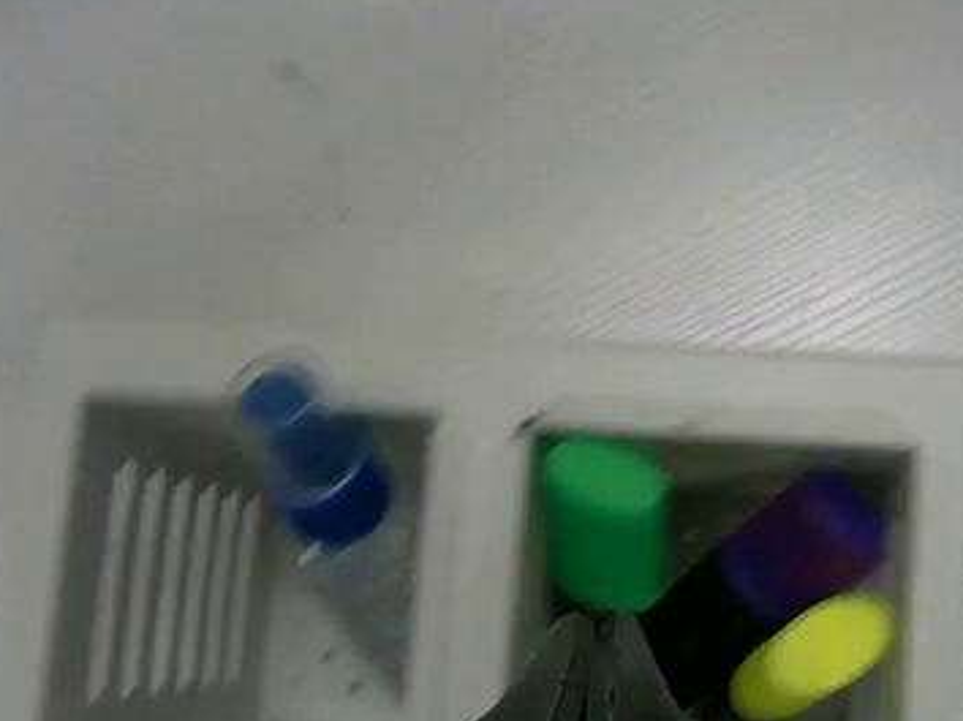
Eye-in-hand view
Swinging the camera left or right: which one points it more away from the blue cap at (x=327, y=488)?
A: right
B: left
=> A
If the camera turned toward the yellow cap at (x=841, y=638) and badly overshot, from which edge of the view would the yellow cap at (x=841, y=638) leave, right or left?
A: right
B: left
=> B
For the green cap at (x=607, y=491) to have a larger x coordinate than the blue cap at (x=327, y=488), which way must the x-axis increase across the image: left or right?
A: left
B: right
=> B
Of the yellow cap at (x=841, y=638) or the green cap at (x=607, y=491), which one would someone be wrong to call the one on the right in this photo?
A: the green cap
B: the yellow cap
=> A
